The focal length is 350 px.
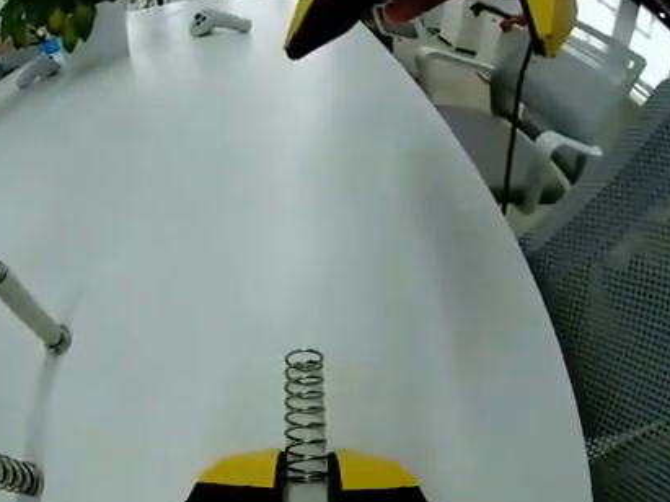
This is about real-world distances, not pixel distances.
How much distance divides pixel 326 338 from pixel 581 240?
0.166 meters

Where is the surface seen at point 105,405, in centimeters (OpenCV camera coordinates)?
(-10.0, 6.4, 11.4)

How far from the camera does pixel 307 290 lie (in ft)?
0.543

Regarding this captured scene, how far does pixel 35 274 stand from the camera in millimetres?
155

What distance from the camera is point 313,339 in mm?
148

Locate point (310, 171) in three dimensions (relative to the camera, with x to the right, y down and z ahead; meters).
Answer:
(-0.016, -0.055, 0.232)

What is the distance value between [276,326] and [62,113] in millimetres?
435

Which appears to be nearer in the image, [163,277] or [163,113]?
[163,277]

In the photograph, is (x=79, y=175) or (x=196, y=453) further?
(x=79, y=175)

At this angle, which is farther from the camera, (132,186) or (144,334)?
(132,186)

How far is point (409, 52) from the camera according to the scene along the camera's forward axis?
130.33 inches

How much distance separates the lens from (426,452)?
11.7 centimetres

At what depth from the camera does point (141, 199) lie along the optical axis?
20.4 centimetres

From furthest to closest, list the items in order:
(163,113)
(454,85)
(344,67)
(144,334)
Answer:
(454,85) → (344,67) → (163,113) → (144,334)

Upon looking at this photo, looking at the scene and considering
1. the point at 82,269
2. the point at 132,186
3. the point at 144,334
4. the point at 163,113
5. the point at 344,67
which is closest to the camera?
the point at 144,334

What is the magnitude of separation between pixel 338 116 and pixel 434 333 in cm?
21.9

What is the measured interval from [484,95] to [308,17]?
3237 millimetres

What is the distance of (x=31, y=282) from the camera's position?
151 millimetres

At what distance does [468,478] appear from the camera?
110 millimetres

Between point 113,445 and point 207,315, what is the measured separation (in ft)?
0.247

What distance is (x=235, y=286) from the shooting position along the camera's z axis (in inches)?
6.45

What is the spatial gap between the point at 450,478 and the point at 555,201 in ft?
3.072

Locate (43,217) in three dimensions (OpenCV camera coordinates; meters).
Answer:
(-0.216, -0.033, 0.189)
